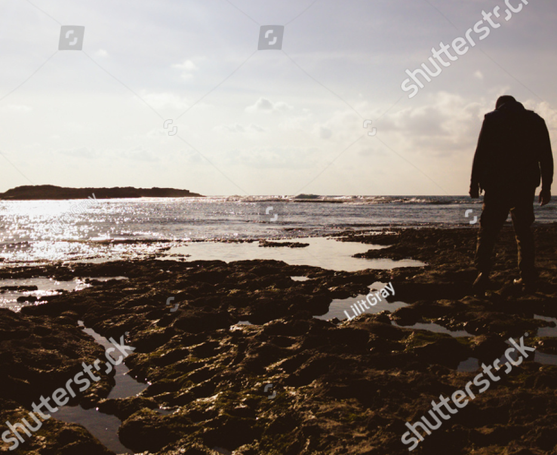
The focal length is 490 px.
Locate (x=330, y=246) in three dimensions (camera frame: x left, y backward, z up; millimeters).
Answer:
(-2655, -25273, -1026)

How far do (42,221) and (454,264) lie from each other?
64.6 meters

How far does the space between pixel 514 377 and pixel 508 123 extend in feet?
18.5

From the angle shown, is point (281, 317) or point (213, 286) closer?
point (281, 317)

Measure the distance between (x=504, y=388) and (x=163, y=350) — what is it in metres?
4.98

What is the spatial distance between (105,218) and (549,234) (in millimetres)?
61014

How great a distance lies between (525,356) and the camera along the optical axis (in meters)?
6.59

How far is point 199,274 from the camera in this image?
14881mm

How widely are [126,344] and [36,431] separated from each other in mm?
3636

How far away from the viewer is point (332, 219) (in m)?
54.9

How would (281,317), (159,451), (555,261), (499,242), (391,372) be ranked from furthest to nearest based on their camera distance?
(499,242) → (555,261) → (281,317) → (391,372) → (159,451)

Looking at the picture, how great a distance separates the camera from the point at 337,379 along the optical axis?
578 cm

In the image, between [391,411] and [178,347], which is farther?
[178,347]

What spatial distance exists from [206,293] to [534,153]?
7.76 m

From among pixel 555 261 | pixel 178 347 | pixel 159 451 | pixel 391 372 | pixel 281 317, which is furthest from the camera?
pixel 555 261

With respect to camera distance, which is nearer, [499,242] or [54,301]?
[54,301]

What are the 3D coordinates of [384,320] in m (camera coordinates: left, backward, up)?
(-1.92, -8.88, -1.69)

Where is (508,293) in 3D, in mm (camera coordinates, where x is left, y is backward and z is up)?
(-4661, -10054, -1352)

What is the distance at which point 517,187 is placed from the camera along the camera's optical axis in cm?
974

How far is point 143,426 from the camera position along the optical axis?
505cm

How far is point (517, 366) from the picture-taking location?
6145mm

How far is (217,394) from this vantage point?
5.96 m

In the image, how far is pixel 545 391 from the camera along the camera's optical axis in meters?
5.22
